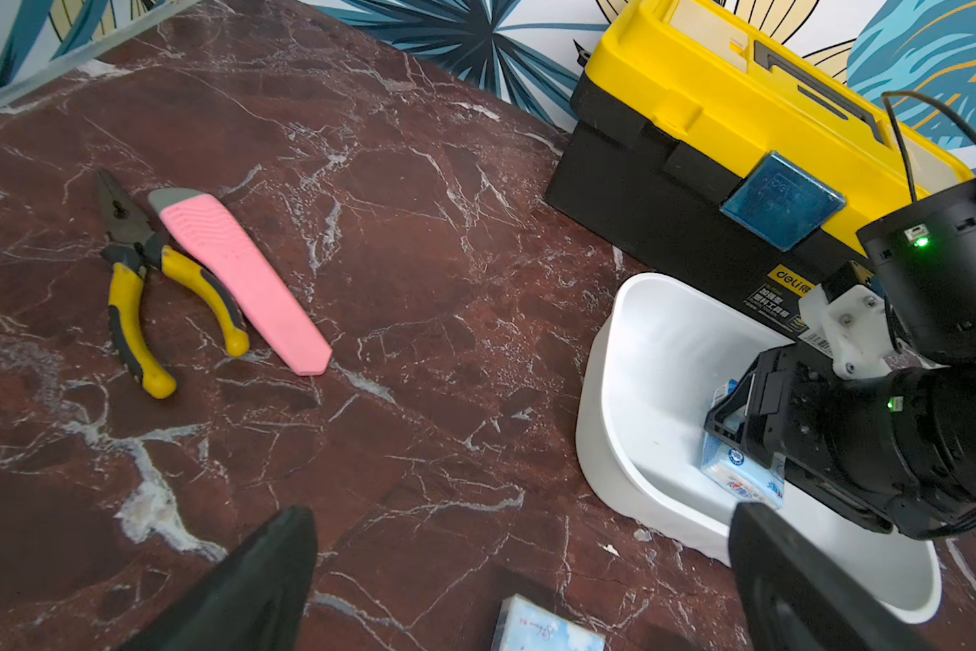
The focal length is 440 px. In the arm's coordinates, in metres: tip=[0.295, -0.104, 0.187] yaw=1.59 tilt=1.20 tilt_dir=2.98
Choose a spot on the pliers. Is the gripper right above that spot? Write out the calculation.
Pliers: at (140, 248)
Where the gripper would land: (379, 601)
Gap right in the image ≈ -0.175 m
Gap up in the image ≈ 0.160 m
Image right, in the arm's axes = (cos(yaw), sin(yaw)) = (cos(1.59), sin(1.59)) = (-0.019, 1.000)
Image up, in the arm's axes = (-sin(yaw), cos(yaw)) = (-1.000, -0.019)
Move = gap right * image right + gap up * image up = -0.175 * (-0.019, 1.000) + 0.160 * (-1.000, -0.019) = (-0.157, -0.178) m
New position = tip + move = (0.295, -0.104) + (-0.157, -0.178) = (0.138, -0.282) m
Length of the move = sqrt((-0.157)^2 + (-0.178)^2) = 0.237 m
Lined up (within 0.02 m)? 0.237 >= 0.02, so no
